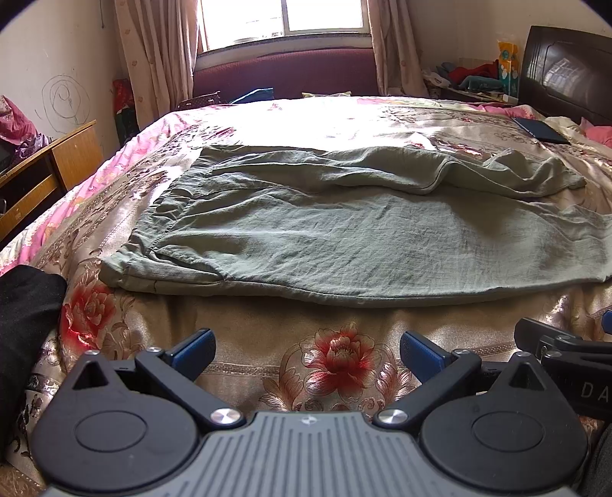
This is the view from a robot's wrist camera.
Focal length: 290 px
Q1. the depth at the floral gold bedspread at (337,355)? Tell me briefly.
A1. Estimated at 19 centimetres.

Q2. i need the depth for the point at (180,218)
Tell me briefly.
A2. I'd say 31 centimetres.

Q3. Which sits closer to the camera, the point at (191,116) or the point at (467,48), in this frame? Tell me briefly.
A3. The point at (191,116), I think.

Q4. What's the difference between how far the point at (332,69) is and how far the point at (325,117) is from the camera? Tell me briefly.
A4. 100 centimetres farther.

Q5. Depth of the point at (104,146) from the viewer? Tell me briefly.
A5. It's roughly 167 centimetres from the lens.

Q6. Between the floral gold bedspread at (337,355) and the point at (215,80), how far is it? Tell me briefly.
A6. Straight line: 222 centimetres.

